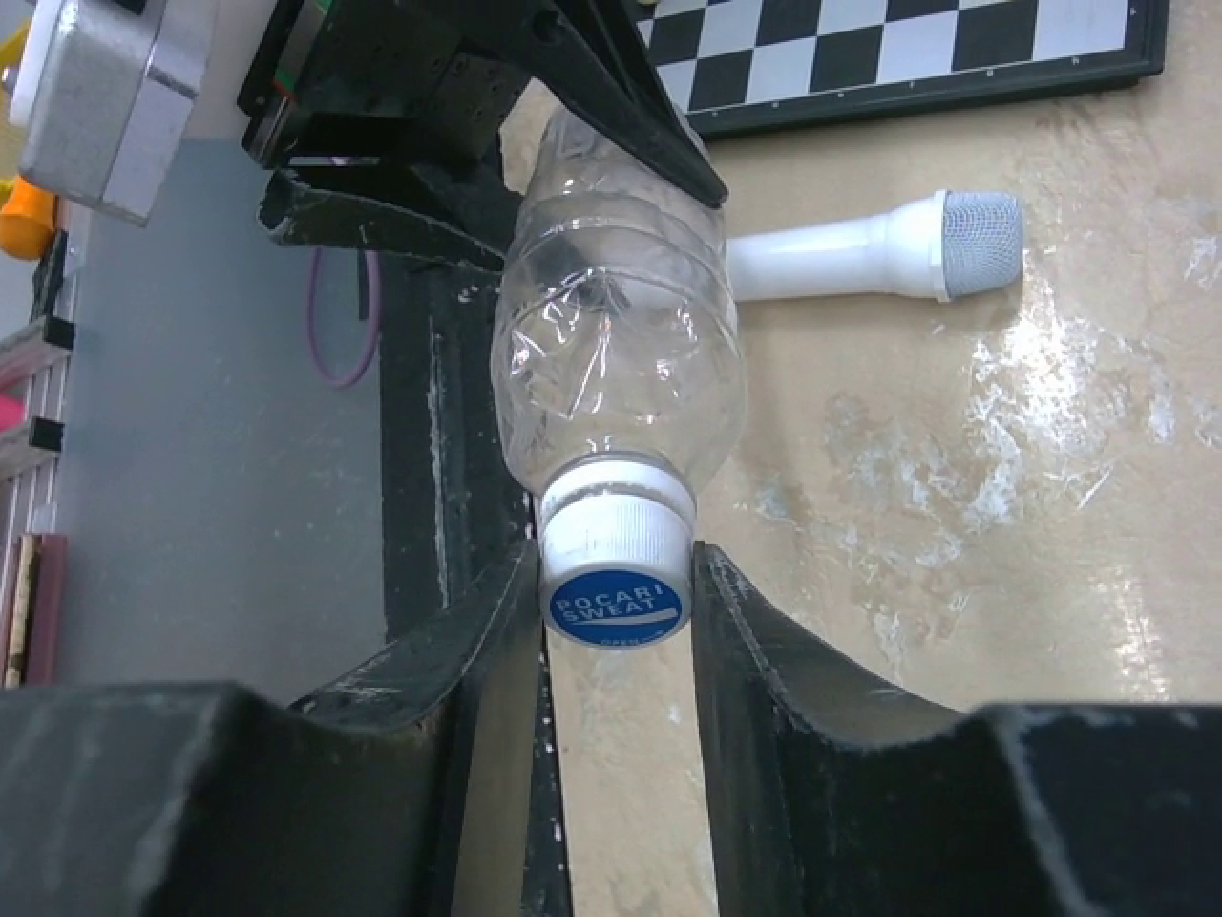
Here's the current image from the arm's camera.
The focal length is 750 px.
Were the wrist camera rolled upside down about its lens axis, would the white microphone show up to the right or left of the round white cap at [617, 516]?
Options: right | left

left

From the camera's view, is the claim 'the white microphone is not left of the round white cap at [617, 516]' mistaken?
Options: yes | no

no

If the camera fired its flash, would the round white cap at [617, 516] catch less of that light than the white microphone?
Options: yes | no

no

